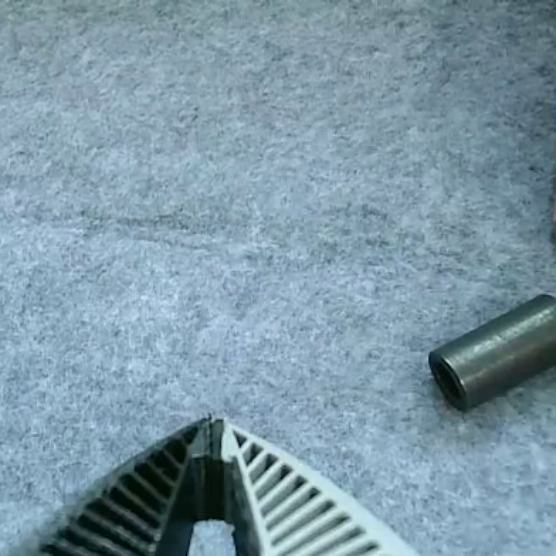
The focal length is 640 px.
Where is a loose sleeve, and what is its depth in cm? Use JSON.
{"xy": [505, 351], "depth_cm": 15.8}
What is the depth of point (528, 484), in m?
0.157
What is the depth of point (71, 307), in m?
0.204
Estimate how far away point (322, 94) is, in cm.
22.6
